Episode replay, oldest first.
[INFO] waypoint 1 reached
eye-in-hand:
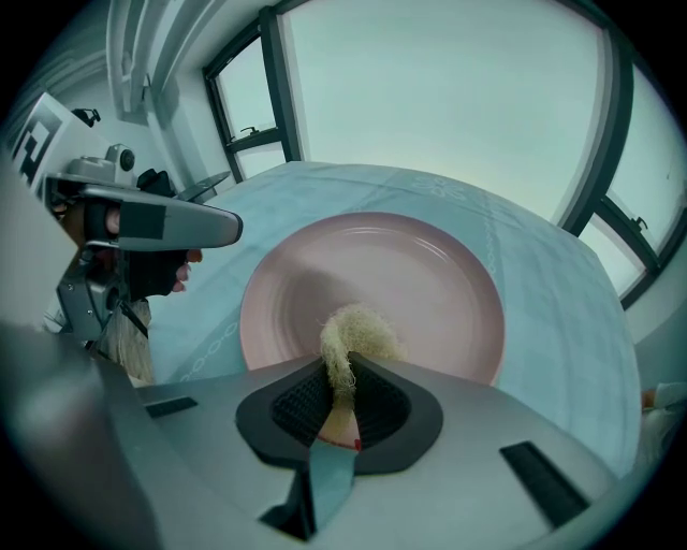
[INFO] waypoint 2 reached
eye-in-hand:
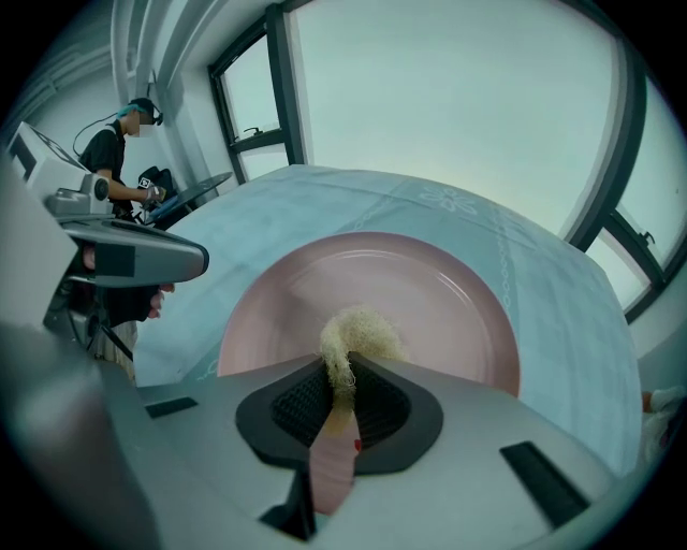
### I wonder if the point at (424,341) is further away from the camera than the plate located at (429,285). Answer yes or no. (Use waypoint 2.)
No

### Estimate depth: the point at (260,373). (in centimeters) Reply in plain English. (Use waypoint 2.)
The point at (260,373) is at a depth of 6.9 cm.

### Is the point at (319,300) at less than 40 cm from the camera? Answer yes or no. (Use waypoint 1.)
Yes

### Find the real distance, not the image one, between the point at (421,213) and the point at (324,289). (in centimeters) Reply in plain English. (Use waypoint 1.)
Taking depth into account, the point at (421,213) and the point at (324,289) are 24.3 cm apart.

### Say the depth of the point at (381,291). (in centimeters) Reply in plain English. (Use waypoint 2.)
Along the camera's viewing axis, the point at (381,291) is 17.5 cm out.

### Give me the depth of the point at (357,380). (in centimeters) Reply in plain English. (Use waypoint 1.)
From where the picture was taken, the point at (357,380) is about 8.6 cm away.

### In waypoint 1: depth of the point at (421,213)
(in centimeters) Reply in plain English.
The distance from the camera to the point at (421,213) is 28.5 cm.

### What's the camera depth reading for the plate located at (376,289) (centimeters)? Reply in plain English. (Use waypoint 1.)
Measured from the camera, the plate located at (376,289) is 17.8 cm away.

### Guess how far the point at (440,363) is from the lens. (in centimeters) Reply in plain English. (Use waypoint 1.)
The estimated depth of the point at (440,363) from the camera is 11.9 cm.

